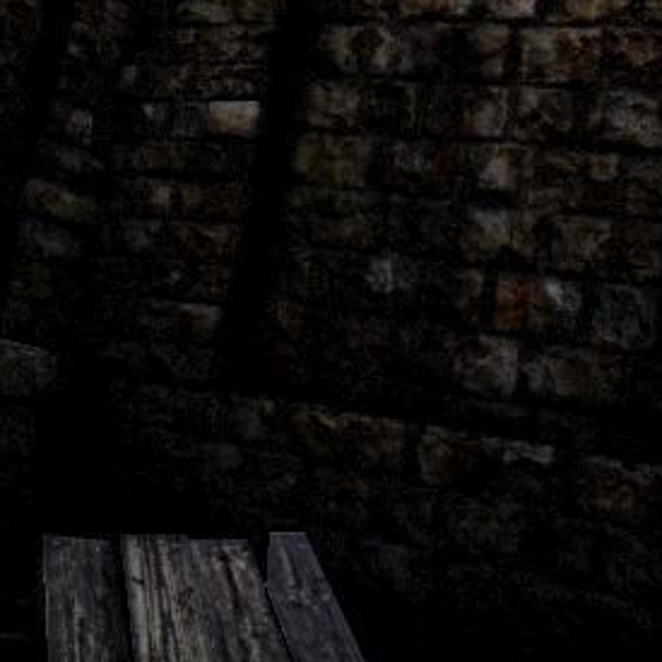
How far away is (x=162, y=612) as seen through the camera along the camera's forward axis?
3706 mm

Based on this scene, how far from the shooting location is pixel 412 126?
599 cm

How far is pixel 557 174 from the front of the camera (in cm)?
566

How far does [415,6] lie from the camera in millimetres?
6129

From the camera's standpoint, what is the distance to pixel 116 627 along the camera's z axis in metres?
3.63

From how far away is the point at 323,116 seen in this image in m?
6.20

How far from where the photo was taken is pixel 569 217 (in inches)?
221

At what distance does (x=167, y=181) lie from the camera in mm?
6168

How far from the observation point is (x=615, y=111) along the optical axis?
562 cm
